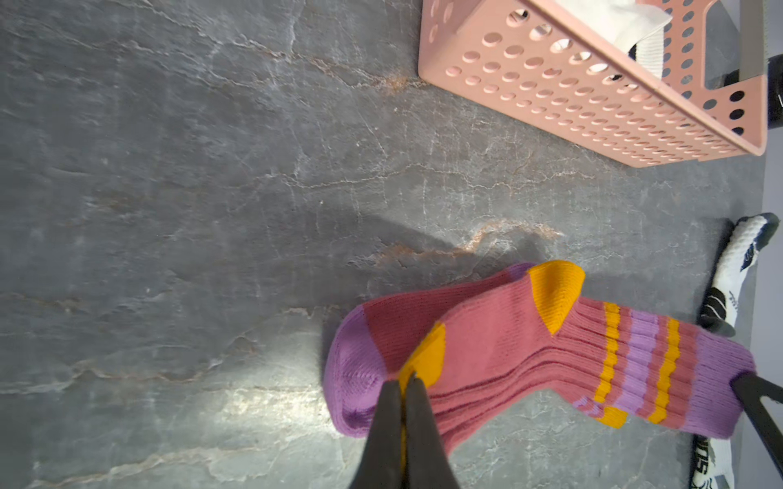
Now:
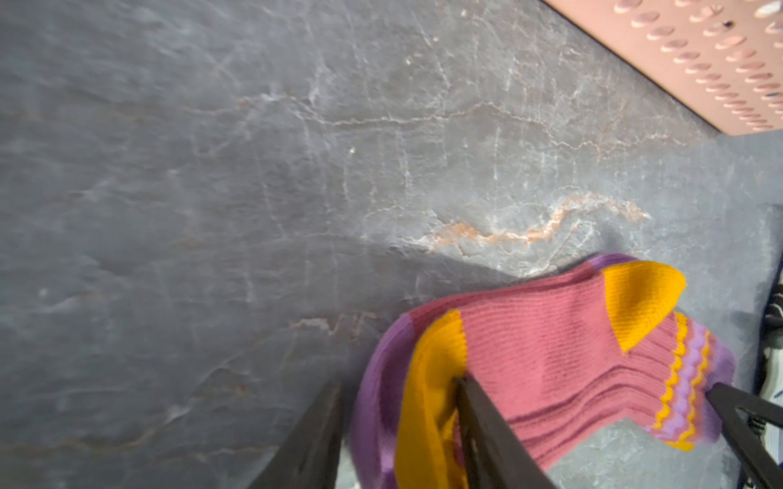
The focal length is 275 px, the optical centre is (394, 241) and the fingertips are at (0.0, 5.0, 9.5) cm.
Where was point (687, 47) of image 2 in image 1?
[562, 117]
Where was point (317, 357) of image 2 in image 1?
[300, 333]
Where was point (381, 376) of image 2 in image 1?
[343, 350]
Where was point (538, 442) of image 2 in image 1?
[479, 404]
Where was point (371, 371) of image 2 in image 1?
[335, 345]
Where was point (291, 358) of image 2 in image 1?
[283, 333]
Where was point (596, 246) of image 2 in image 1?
[513, 258]
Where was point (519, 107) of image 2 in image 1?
[440, 164]
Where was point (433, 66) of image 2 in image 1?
[375, 145]
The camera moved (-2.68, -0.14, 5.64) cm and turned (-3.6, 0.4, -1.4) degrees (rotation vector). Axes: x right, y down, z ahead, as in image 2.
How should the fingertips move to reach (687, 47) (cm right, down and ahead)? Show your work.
Match in image 1: (562, 117)
Lens distortion: small
Corrected for the turn = (562, 117) rotated by (3.6, -0.4, 1.4) degrees = (568, 100)
Disparity in x = 568 - 687 = -119 px
Pixels from centre = 568 - 394 = 174 px
Depth = (focal length · move right - pixels from centre · move ahead) / disparity = (275 · (-2.68) - 174 · 5.64) / (-119) = (-737 - 981.36) / (-119) = -1718.36 / (-119) = 14.4 cm
Right of the camera ≈ 15.4 cm
Down from the camera ≈ -9.5 cm
Offset = (right, down, depth) - fingertips = (15.4, -9.5, 14.4) - (0.0, 5.0, 9.5) = (15.4, -14.5, 4.9) cm
Between the fingers? no
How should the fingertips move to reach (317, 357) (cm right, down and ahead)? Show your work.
Match in image 1: (300, 333)
Lens distortion: small
Corrected for the turn = (300, 333) rotated by (3.6, -0.4, 1.4) degrees = (298, 312)
Disparity in y = 312 - 357 = -45 px
Pixels from centre = 312 - 241 = 71 px
Depth = (focal length · move down - pixels from centre · move ahead) / disparity = (275 · (-0.14) - 71 · 5.64) / (-45) = (-38.5 - 400.44) / (-45) = -438.94 / (-45) = 9.8 cm
Right of the camera ≈ -2.8 cm
Down from the camera ≈ 3.9 cm
Offset = (right, down, depth) - fingertips = (-2.8, 3.9, 9.8) - (0.0, 5.0, 9.5) = (-2.8, -1.1, 0.3) cm
Between the fingers? maybe
